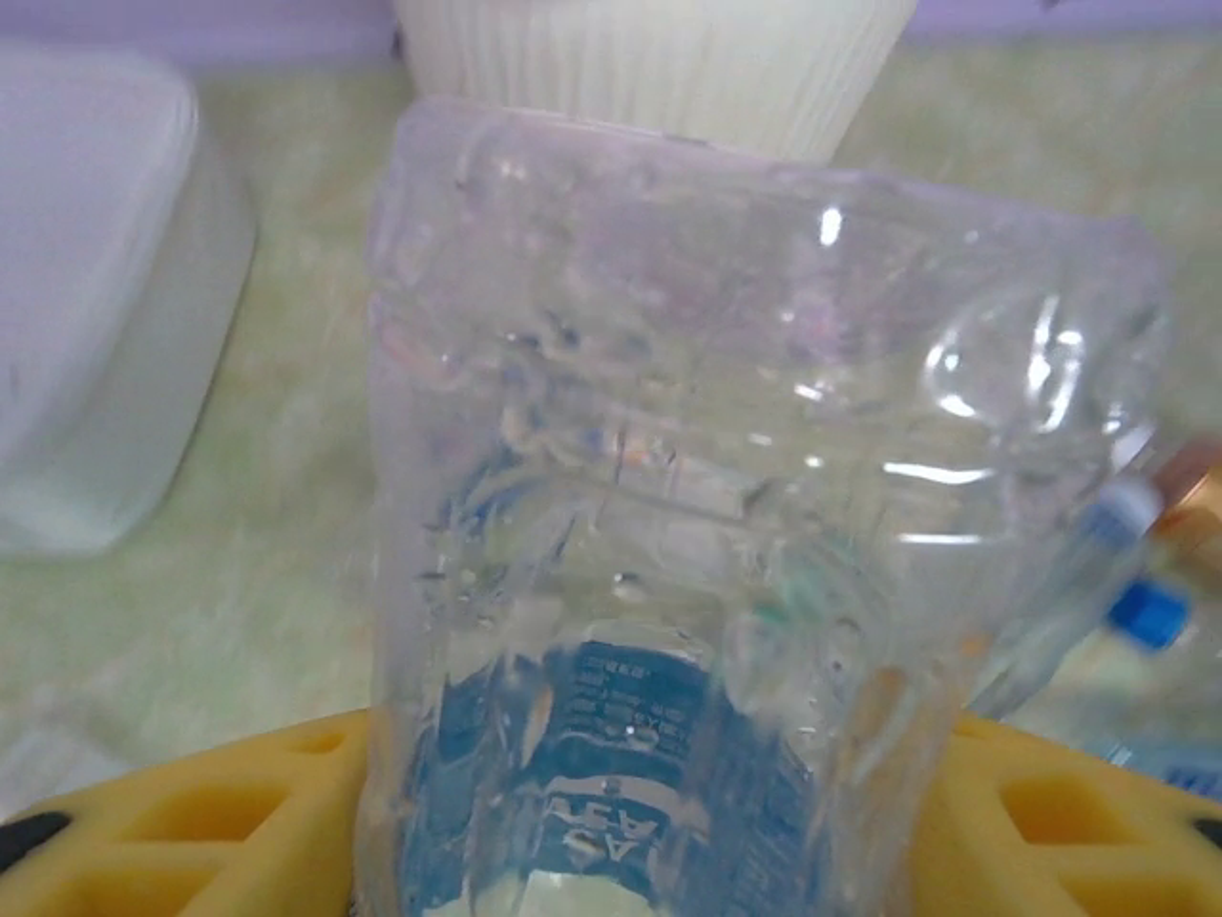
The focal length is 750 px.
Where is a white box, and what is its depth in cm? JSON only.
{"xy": [125, 214], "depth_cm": 31.4}
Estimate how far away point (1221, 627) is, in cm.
38.2
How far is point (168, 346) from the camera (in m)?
0.339
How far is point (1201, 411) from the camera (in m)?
0.435
